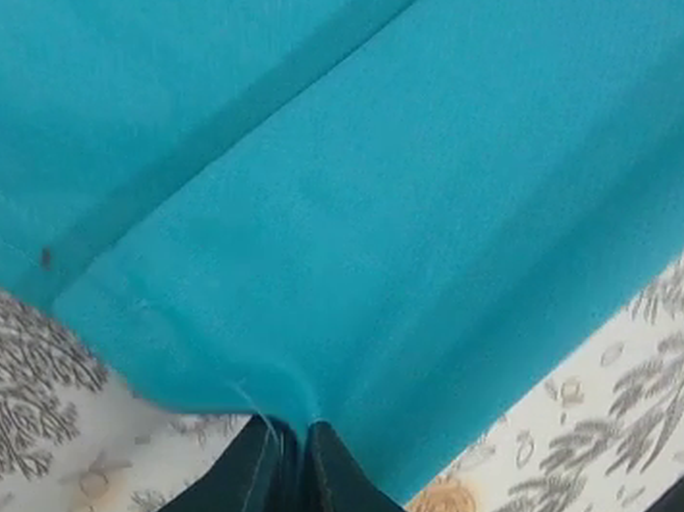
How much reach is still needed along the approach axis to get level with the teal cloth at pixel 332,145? Approx. 0.066 m.
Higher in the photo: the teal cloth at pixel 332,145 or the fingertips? The teal cloth at pixel 332,145.
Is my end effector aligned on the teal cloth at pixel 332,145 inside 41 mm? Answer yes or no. Yes.
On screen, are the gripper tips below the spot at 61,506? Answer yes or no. No.
